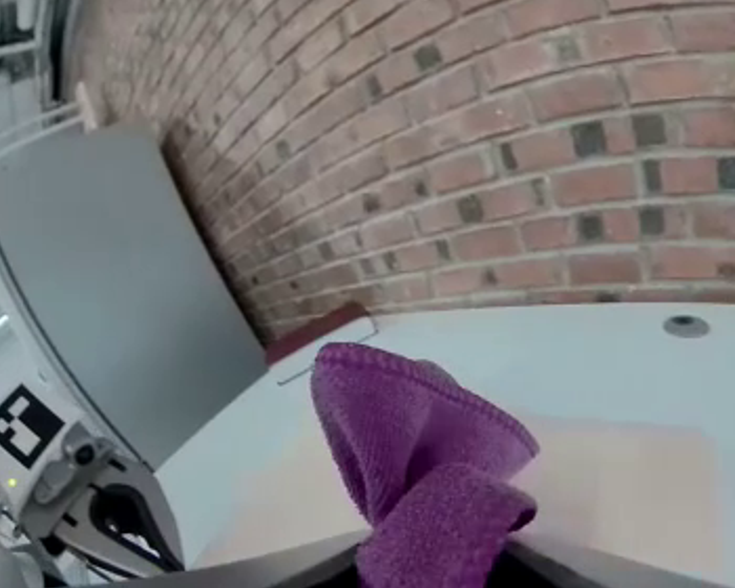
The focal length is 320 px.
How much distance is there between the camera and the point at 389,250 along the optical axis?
25.62 inches

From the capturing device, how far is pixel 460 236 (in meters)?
0.537

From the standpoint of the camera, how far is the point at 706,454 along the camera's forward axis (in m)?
0.136

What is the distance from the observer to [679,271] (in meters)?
0.321

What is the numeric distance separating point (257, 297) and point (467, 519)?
109.7 cm

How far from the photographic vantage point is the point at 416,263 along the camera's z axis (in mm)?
621

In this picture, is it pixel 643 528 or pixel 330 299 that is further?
pixel 330 299

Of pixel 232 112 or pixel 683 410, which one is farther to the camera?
pixel 232 112

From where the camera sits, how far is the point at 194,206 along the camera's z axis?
1.080 metres

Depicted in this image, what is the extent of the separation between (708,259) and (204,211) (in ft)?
4.116

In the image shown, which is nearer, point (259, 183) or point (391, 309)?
point (391, 309)

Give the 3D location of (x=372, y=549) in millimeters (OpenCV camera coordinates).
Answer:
(-1, 62, 63)

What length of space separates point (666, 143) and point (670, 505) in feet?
1.365

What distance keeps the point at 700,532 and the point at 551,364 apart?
24.4cm

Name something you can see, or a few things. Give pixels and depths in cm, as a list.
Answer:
- cloth (416, 528): 6.1 cm
- board (643, 486): 14.7 cm

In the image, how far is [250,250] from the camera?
3.194 ft

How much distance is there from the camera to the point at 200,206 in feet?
3.457

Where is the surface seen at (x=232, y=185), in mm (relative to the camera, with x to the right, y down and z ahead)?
(-376, -306, 891)
